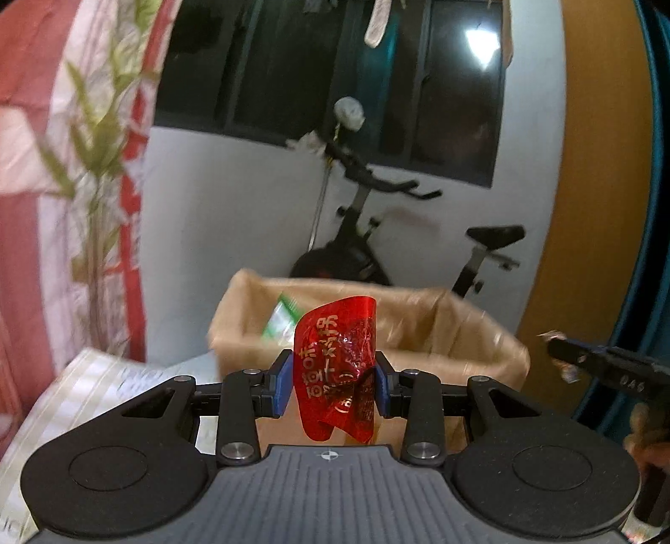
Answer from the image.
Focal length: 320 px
<question>How far into the scene is the point at (374, 28), counting from the camera?
(A) 66.6 cm
(B) 30.3 cm</question>
<answer>(A) 66.6 cm</answer>
<question>What's the distance to the point at (163, 148) from the camera position?
(A) 224.4 cm
(B) 144.9 cm
(C) 60.4 cm
(D) 93.5 cm</question>
<answer>(D) 93.5 cm</answer>
<question>Does the point at (63, 326) lie beyond 30 cm of the camera?
(A) No
(B) Yes</question>
<answer>(B) Yes</answer>
<question>What's the depth of the point at (315, 129) in this frame?
(A) 176.3 cm
(B) 87.8 cm</question>
<answer>(A) 176.3 cm</answer>
<question>Report the point-to-point distance between the point at (75, 294) and the point at (315, 129).
(A) 163.2 cm
(B) 76.8 cm
(C) 346.5 cm</question>
<answer>(A) 163.2 cm</answer>
